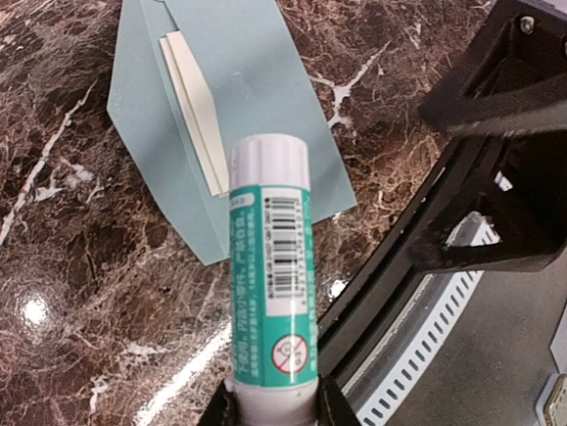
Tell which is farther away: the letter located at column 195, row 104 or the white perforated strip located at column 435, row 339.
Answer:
The white perforated strip.
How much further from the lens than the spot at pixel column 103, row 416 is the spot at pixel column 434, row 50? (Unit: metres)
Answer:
About 0.149 meters.
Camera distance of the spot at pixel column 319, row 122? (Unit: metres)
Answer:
About 0.253 meters.
